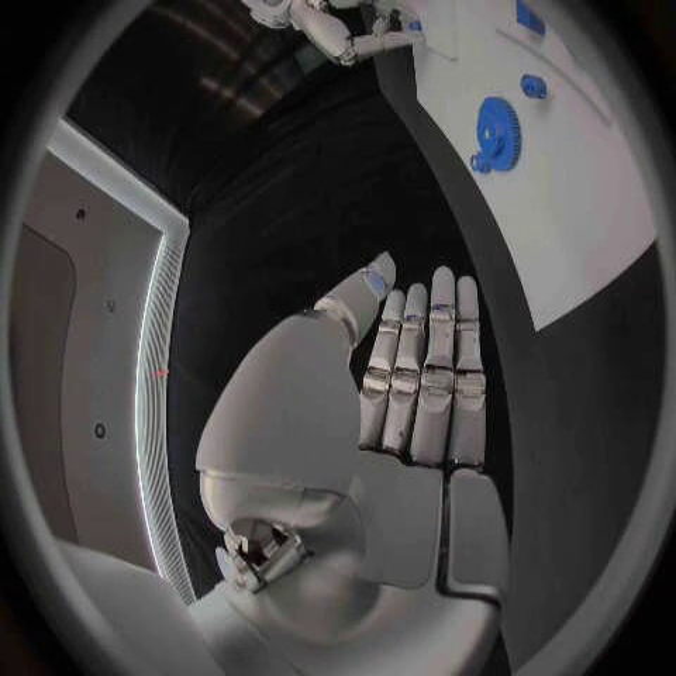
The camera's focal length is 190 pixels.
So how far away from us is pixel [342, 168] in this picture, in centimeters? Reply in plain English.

Pixel [342, 168] lies at roughly 82.3 cm from the camera.

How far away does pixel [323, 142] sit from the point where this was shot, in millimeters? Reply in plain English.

Relative to the camera, pixel [323, 142] sits at a depth of 906 mm.

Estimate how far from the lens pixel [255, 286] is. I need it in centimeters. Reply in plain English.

Looking through the camera, pixel [255, 286] is about 89.9 cm away.

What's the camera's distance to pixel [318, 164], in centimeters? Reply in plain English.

The distance between the lens and pixel [318, 164] is 88.5 cm.

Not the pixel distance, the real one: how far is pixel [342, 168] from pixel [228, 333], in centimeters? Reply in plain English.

The straight-line distance between pixel [342, 168] and pixel [228, 333] is 91.2 cm.

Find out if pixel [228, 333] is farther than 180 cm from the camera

No.

